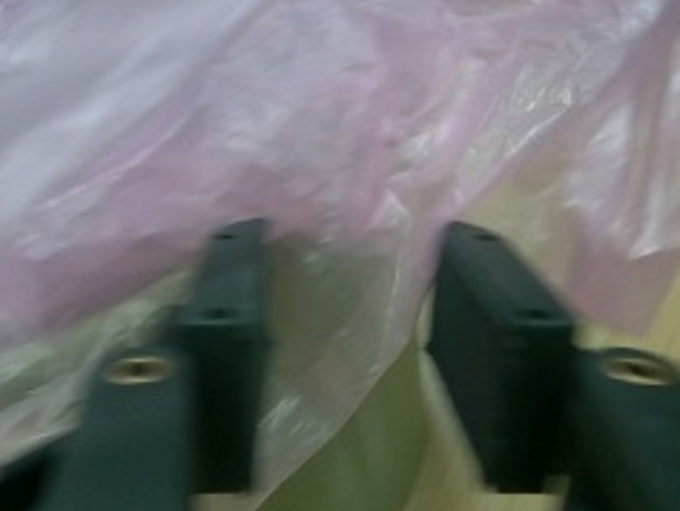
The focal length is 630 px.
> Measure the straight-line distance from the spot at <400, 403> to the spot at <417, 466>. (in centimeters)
5.6cm
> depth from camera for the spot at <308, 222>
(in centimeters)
11.8cm
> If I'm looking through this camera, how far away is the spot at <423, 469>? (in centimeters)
28.2cm
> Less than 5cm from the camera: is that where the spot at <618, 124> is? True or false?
false
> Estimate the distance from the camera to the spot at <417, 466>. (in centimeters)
27.7cm
